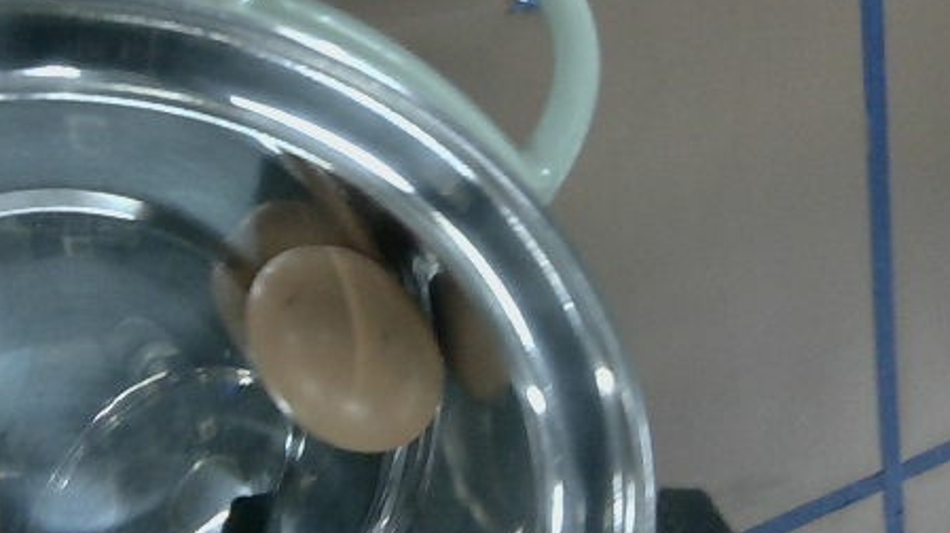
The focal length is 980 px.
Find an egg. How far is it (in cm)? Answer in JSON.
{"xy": [345, 352], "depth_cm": 24.4}
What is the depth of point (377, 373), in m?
0.244
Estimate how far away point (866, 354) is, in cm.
40.3
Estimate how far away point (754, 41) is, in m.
0.350
